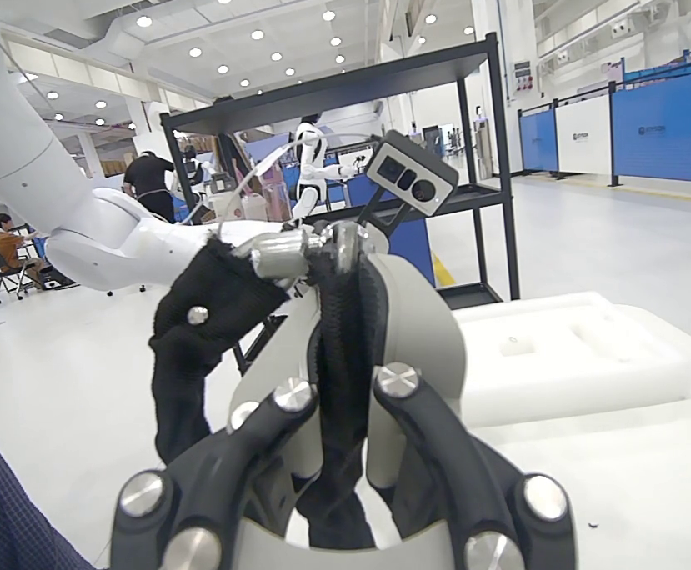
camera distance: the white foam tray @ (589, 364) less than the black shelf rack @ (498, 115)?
Yes
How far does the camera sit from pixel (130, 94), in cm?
About 563.5cm.
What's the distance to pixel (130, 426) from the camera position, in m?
Looks like 1.718m.
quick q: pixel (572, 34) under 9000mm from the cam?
Yes
